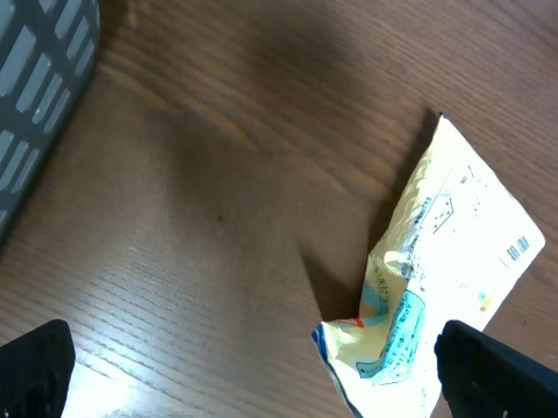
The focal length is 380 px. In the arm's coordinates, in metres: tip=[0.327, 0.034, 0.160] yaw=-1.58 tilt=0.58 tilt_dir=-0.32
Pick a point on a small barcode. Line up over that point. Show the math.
Small barcode: at (519, 249)
Spot straight below the gripper: (201, 279)
Offset right in the picture ≈ 0.221 m
Offset up in the picture ≈ 0.023 m
Picture right, in the arm's axes = (cos(yaw), sin(yaw)) = (cos(-1.58), sin(-1.58)) = (-0.009, -1.000)
Picture up, in the arm's axes = (-sin(yaw), cos(yaw)) = (1.000, -0.009)
Move = offset right × picture right + offset up × picture up = 0.221 × (-0.009, -1.000) + 0.023 × (1.000, -0.009) = (0.021, -0.221) m
New position = tip + move = (0.327, 0.034) + (0.021, -0.221) = (0.348, -0.187) m
Length of the move = √(0.021² + (-0.221)²) = 0.222 m
Lined up to begin with (within 0.02 m)? 0.222 ≥ 0.02, so no
